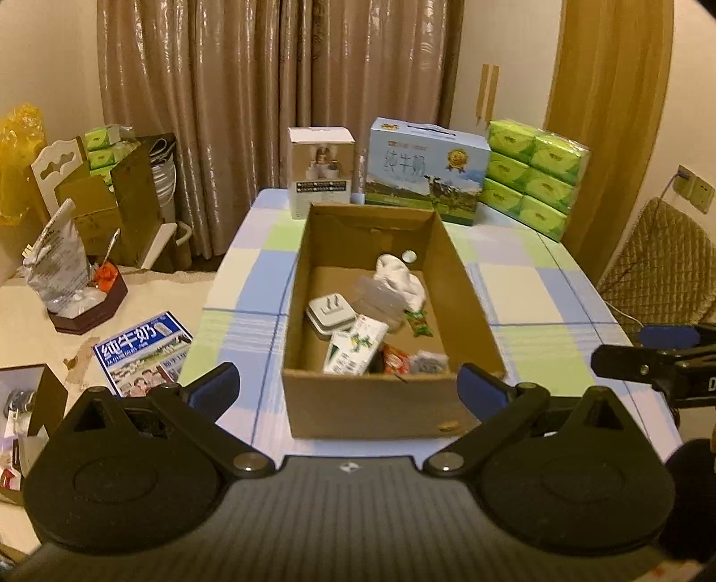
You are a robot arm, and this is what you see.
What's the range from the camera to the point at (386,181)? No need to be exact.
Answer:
74 centimeters from the camera.
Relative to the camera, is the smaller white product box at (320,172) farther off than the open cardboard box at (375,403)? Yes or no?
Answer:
Yes.
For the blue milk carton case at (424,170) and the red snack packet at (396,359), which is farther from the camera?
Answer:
Probably the blue milk carton case.
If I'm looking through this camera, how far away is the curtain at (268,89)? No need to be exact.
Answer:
It's roughly 131 centimeters from the lens.
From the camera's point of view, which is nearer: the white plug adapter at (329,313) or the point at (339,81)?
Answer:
The nearer one is the white plug adapter at (329,313).
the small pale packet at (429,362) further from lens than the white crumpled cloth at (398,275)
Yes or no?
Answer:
No.
